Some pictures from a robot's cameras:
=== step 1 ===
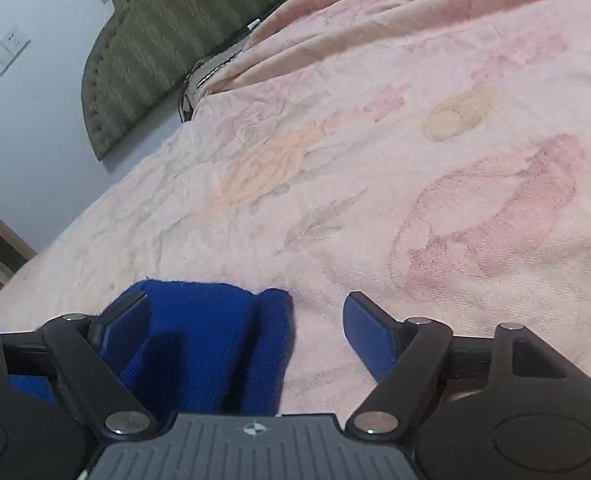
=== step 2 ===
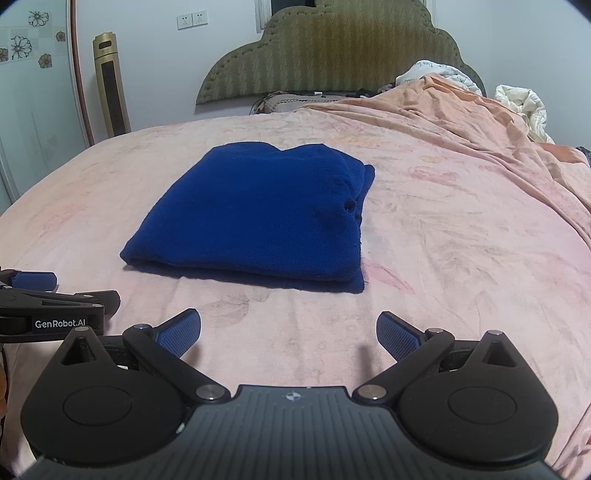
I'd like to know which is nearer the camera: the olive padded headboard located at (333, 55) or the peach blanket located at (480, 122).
the peach blanket
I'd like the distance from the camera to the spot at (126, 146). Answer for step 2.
59.4 cm
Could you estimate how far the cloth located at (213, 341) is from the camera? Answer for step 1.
14.1 cm
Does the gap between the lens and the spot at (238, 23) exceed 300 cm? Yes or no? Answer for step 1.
no
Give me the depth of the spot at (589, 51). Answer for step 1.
13.3 cm
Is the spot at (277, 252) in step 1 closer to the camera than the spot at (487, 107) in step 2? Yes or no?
yes
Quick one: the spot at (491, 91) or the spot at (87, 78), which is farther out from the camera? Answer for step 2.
the spot at (491, 91)
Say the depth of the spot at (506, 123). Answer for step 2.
48.1 cm
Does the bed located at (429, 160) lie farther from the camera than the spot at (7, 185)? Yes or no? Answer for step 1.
no
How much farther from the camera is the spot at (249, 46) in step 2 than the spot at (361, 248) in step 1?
102.4 cm
